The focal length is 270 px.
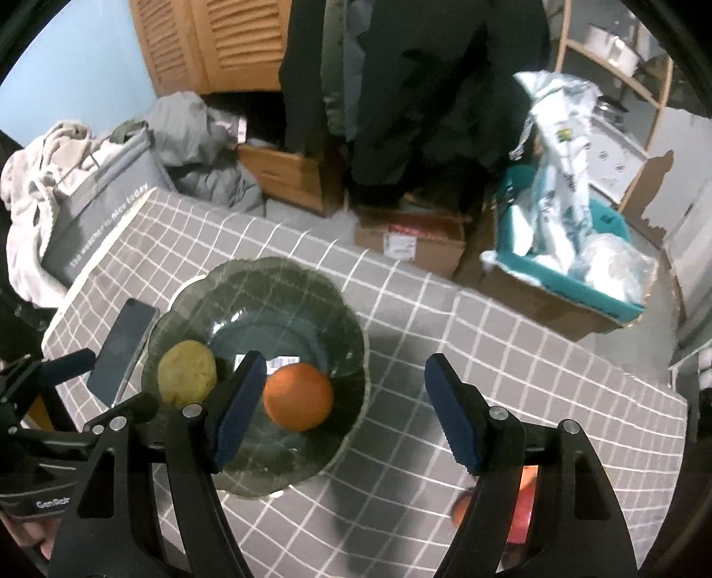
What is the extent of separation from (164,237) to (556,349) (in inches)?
22.79

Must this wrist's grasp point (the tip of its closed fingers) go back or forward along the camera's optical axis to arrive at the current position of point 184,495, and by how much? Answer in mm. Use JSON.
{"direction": "back", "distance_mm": 89}

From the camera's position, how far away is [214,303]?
0.306 metres

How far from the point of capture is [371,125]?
1.267ft

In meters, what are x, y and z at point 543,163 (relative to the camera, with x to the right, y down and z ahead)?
(0.327, -0.205, 0.330)

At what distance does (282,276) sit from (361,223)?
0.479 m

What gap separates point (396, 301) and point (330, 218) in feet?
2.097

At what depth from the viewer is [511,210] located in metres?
0.388

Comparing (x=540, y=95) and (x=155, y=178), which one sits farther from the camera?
(x=155, y=178)

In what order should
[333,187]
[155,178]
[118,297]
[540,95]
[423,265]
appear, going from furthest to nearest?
[333,187] > [423,265] > [155,178] > [118,297] > [540,95]

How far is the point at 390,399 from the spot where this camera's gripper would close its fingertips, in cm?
13.6

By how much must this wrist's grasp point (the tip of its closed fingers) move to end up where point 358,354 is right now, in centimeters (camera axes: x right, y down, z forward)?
(1.1, 2.2, 10.7)

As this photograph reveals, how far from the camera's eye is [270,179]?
0.828 metres

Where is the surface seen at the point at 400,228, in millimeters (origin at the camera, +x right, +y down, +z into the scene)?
(148, -156, 705)

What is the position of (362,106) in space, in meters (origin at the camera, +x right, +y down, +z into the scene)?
(0.030, -0.292, 0.371)

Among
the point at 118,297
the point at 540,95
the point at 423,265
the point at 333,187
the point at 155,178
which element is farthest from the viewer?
the point at 333,187

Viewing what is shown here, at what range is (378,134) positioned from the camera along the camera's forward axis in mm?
396

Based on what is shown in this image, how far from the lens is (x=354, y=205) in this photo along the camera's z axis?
2.620 feet

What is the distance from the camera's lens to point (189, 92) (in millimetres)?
560

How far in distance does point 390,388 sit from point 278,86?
0.677 m

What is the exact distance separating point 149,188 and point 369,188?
55.3 centimetres

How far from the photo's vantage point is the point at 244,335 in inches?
11.75

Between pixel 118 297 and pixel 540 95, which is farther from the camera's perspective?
pixel 118 297

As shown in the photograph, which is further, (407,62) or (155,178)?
(155,178)

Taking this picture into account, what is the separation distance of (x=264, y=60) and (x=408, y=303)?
0.643 m

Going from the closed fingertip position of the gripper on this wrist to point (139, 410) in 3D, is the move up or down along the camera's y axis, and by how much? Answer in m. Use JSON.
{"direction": "down", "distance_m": 0.032}

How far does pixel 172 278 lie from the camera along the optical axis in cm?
34.6
